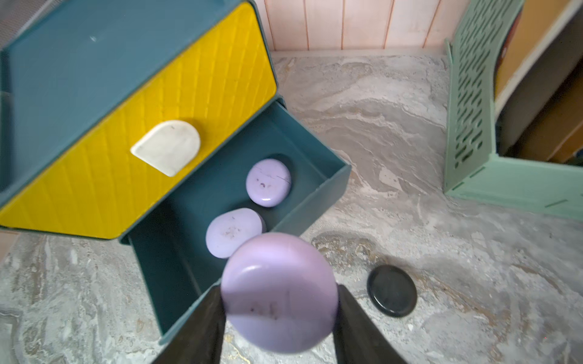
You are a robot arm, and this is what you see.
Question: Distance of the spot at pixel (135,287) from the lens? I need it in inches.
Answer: I'd estimate 12.7 inches.

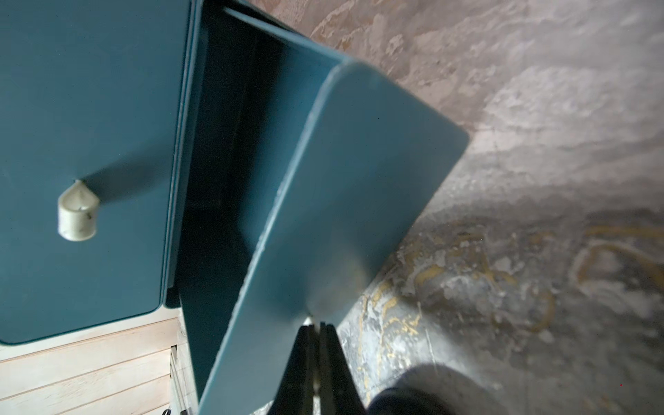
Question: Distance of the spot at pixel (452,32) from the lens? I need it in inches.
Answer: I'd estimate 3.6 inches.

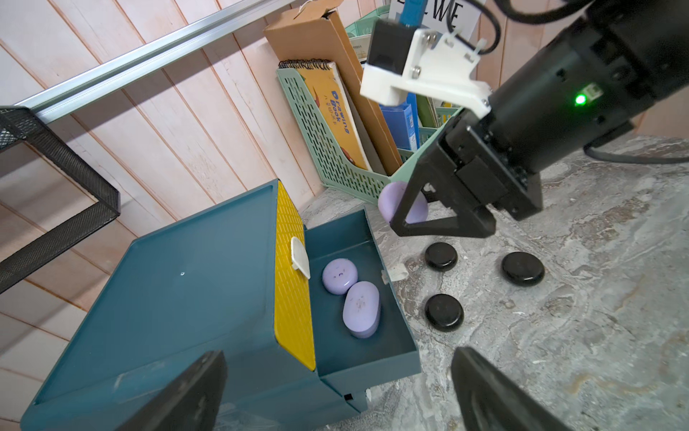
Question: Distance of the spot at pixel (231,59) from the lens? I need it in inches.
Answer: I'd estimate 18.0 inches.

